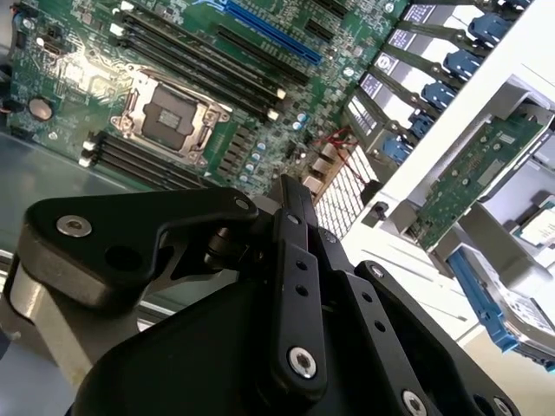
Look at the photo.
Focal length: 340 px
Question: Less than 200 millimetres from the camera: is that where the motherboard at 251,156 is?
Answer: no

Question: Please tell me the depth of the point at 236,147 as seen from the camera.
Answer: 342 millimetres

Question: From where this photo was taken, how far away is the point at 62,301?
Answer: 65 millimetres

